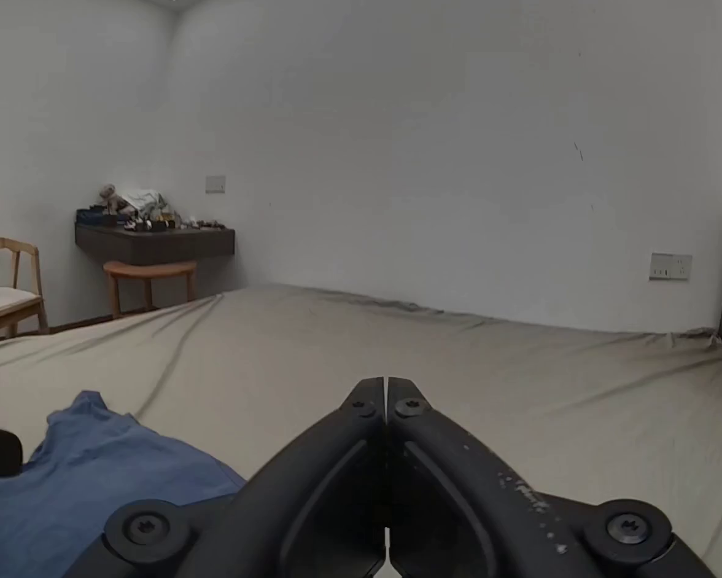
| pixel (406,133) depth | 1.289 m |
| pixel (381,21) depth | 1.228 m |
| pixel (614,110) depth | 0.906 m |
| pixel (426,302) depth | 1.390 m |
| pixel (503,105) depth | 1.094 m |
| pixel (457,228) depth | 1.275 m |
